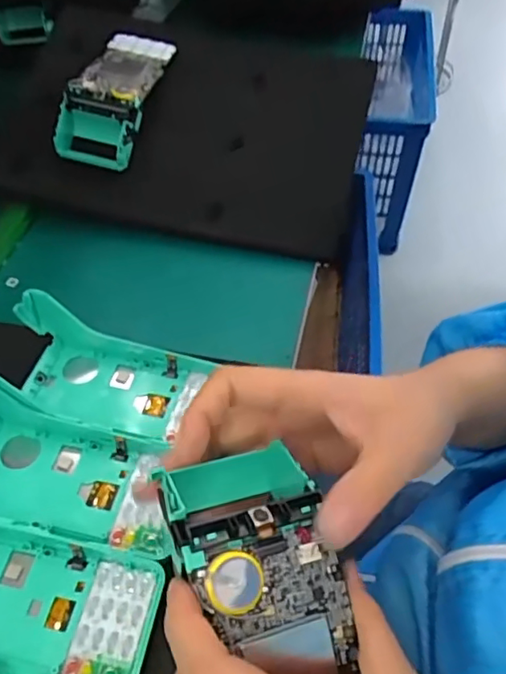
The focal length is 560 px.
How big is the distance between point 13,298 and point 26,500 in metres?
0.222

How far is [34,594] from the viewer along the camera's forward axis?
0.304m

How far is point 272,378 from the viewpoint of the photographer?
0.276m

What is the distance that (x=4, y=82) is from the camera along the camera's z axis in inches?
22.96

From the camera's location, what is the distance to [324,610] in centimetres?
23.4

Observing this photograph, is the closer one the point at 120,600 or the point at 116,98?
the point at 120,600

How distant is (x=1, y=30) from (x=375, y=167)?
0.975m

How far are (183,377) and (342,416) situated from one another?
0.542ft

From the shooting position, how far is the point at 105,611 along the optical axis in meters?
0.296

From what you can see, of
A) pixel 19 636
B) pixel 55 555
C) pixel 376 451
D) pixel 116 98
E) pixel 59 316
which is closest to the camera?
pixel 376 451

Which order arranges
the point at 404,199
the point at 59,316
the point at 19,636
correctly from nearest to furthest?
the point at 19,636
the point at 59,316
the point at 404,199

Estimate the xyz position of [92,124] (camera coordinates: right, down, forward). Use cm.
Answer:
(-15.4, -20.1, 54.5)

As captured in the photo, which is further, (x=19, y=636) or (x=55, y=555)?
(x=55, y=555)

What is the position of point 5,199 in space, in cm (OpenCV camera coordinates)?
(-23.5, -12.9, 53.0)

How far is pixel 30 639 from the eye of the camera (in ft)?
0.942

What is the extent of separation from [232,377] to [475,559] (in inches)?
5.22

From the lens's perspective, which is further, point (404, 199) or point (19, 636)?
point (404, 199)

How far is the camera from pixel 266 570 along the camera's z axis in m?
0.229

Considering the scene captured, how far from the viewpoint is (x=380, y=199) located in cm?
153.8

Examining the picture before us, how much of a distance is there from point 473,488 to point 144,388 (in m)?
0.233

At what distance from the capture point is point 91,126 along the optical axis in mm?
547

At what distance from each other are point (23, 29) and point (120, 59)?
247 mm

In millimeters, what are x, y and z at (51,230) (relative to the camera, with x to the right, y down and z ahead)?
(-191, -100, 529)
